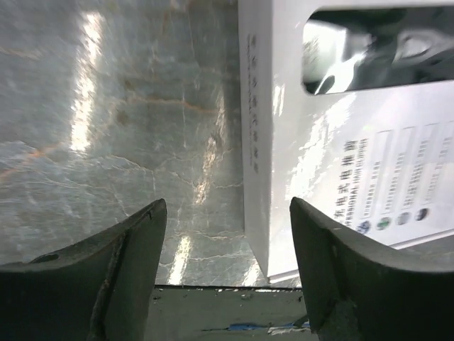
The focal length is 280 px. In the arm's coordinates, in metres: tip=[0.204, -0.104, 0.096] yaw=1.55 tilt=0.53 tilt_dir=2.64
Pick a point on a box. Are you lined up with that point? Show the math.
Box: at (364, 154)
Where the gripper would land: (200, 152)
Error right in the picture ≈ 0.106 m
Error up in the picture ≈ 0.010 m
Picture right, in the arm's axes = (cos(yaw), sin(yaw)) = (cos(1.55), sin(1.55)) = (0.021, 1.000)
Picture up, in the arm's axes = (-sin(yaw), cos(yaw)) = (-1.000, 0.021)
Move = error right · picture right + error up · picture up = 0.106 · (0.021, 1.000) + 0.010 · (-1.000, 0.021) = (-0.008, 0.106) m
New position = tip + move = (0.204, -0.104) + (-0.008, 0.106) = (0.196, 0.002) m
Distance to move = √((-0.008)² + 0.106²) = 0.106 m
Lined up (within 0.02 m)? 0.106 ≥ 0.02, so no
